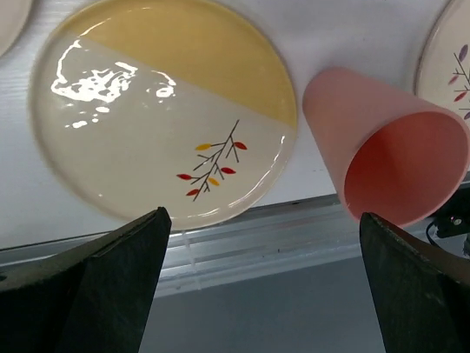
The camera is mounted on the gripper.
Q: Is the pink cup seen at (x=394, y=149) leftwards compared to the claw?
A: no
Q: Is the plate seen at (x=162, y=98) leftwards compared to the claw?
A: yes
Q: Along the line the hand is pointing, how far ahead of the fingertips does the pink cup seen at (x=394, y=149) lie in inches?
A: about 4.2 inches
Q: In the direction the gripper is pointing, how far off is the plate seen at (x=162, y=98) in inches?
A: about 5.5 inches
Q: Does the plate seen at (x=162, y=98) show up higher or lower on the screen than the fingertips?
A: higher
